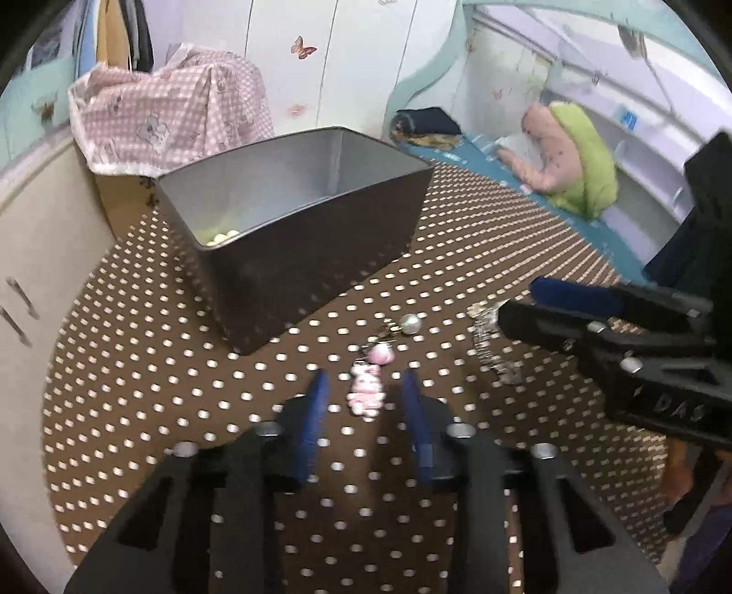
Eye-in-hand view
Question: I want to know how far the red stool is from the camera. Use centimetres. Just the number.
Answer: No red stool visible.

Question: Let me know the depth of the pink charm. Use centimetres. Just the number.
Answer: 13

